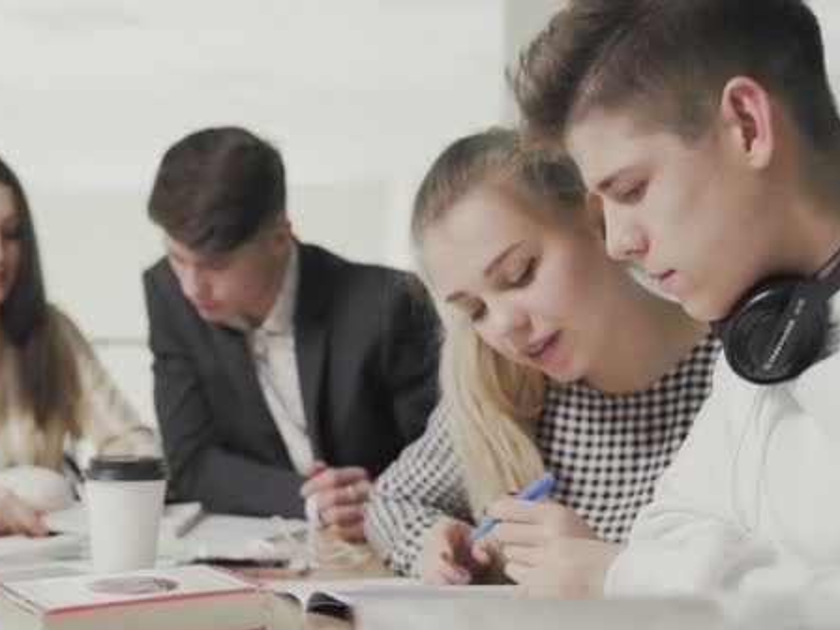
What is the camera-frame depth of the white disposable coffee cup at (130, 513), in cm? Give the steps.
Opposite edges: (124, 455), (124, 571)
Real span parallel to the image plane ~ 12.9 cm
Span in the image = 571 - 455 = 116 px
Focal length ~ 1200 px
Distance = focal length * real span / span in the image = 1200 * 12.9 / 116 = 133.4 cm
